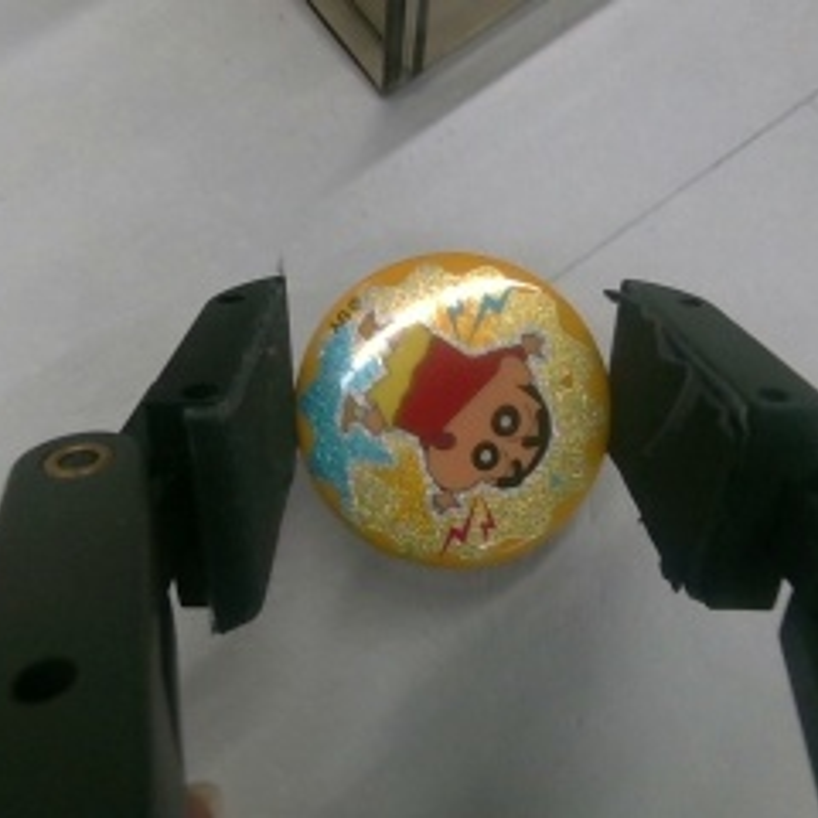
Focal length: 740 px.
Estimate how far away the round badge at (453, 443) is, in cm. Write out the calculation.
Real size ~ 4.0 cm
Edges: (453, 253), (453, 564)
Size in pixels = 564 - 253 = 311 px
Distance from the camera = focal length * real size / size in pixels = 740 * 4.0 / 311 = 9.5 cm
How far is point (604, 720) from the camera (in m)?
0.113
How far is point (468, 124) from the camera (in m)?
0.130
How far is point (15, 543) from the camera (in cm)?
6.4
